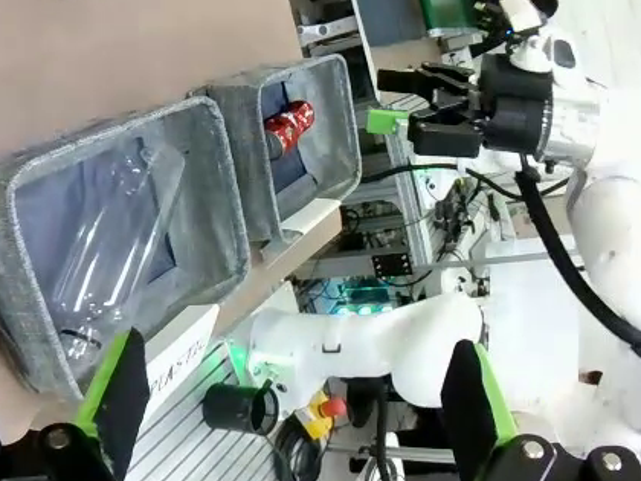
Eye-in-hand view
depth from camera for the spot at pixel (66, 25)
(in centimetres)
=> 52.4 cm from the camera.
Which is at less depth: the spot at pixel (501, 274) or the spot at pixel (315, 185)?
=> It's the spot at pixel (315, 185).
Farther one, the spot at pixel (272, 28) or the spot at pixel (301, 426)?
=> The spot at pixel (301, 426) is further away.
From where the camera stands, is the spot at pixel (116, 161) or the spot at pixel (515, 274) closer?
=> It's the spot at pixel (116, 161).
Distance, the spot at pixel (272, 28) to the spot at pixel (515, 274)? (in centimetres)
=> Estimated: 136.1 cm.
